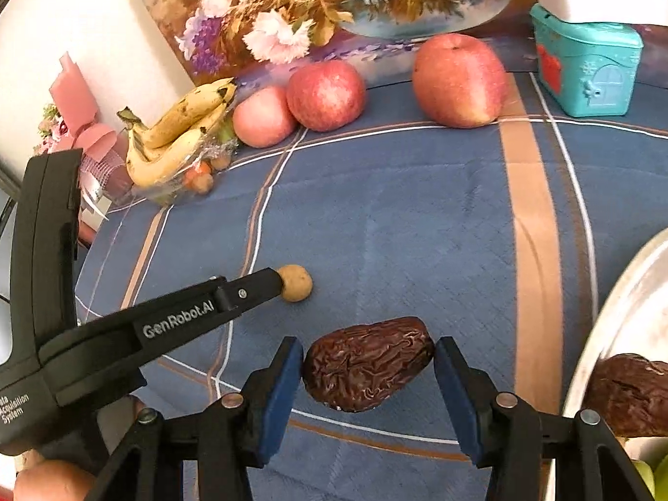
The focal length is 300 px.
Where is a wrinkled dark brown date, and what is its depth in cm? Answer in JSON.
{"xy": [355, 366], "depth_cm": 10.4}
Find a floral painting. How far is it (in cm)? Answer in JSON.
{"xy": [254, 23], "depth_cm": 22.2}
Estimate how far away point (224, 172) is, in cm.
30.2
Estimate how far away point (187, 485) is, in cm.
15.3
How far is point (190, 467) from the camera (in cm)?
15.9
